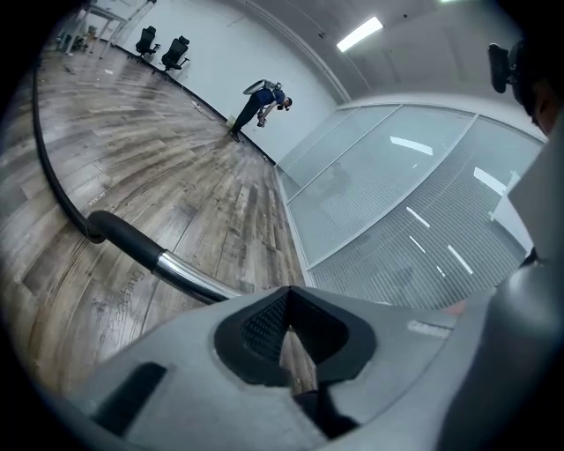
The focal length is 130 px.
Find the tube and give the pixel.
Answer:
[189, 277]

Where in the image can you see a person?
[261, 102]

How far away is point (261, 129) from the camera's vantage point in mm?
3059

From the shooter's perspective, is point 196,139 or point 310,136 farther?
point 310,136

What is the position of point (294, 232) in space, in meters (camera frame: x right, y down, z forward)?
(0.083, 0.094, 1.461)

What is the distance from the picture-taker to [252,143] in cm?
323.9

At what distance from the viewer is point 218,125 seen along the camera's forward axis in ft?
6.603

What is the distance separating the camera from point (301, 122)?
3.056 meters

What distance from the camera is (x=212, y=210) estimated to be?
0.734 meters

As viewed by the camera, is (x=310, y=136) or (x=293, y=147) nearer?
(x=310, y=136)

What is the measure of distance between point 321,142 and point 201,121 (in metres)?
2.116

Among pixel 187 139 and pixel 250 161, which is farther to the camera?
pixel 250 161

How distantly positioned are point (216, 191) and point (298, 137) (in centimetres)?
332.2

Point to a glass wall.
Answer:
(397, 175)

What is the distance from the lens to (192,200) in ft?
2.130

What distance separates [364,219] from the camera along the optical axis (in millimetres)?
958

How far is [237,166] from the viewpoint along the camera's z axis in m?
1.480

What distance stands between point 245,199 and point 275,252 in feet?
1.753

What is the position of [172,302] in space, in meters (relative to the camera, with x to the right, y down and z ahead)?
(-0.362, 0.250, 0.308)

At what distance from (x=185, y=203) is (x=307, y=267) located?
3.240ft
